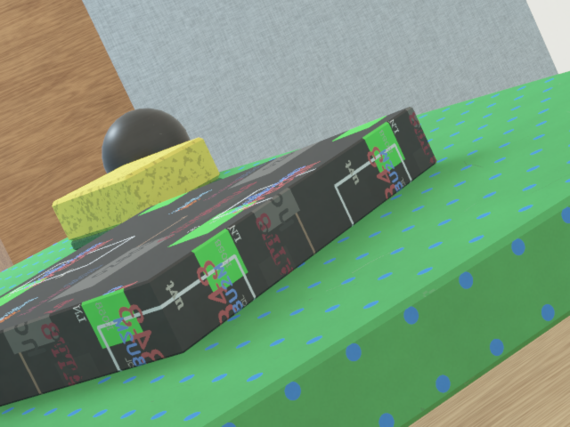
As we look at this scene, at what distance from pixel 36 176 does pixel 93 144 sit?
0.101m

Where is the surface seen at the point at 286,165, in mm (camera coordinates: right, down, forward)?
(1, -20, 599)

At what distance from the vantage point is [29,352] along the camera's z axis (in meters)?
0.500

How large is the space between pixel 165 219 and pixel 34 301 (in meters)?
0.085

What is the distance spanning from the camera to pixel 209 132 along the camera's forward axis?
4.152 m

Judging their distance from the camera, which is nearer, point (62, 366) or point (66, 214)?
point (62, 366)

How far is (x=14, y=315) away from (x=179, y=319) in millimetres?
89

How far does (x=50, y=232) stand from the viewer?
2.115 m

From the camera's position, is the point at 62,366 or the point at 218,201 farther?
the point at 218,201

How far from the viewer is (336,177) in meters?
0.548

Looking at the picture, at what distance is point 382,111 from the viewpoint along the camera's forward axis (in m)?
4.733

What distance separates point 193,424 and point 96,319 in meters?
0.115

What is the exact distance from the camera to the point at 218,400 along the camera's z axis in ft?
1.258

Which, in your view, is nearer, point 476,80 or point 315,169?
point 315,169

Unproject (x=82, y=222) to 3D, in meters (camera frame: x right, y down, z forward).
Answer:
(-0.125, 0.006, 0.914)

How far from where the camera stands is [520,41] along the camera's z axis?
541.3cm

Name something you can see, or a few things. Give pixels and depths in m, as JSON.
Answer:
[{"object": "sponge", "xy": [134, 190], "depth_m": 0.860}]

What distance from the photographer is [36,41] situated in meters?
2.135
